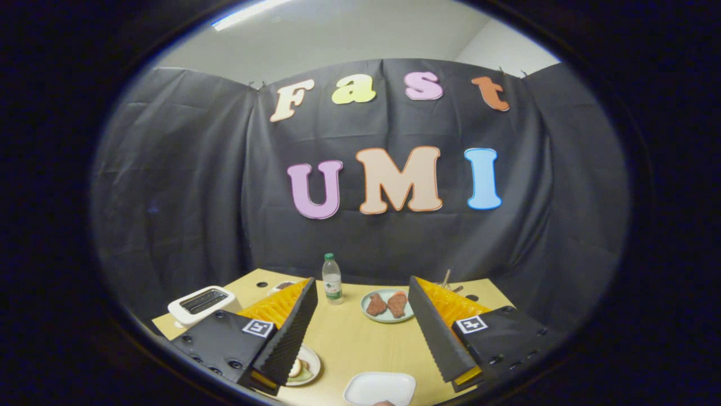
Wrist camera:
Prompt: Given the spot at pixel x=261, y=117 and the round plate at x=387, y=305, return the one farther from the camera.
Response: It would be the spot at pixel x=261, y=117.

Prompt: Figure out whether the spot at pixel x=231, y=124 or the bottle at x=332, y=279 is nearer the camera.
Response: The nearer one is the bottle at x=332, y=279.

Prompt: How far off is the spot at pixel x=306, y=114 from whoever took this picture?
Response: 78.3 centimetres or so.

